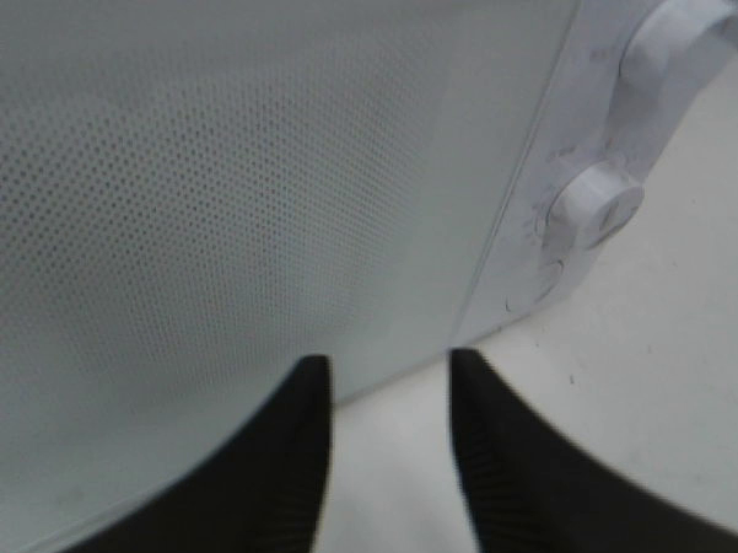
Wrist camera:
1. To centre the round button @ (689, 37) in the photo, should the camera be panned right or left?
right
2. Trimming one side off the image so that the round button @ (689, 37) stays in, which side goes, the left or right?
left
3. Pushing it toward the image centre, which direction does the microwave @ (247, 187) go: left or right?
right
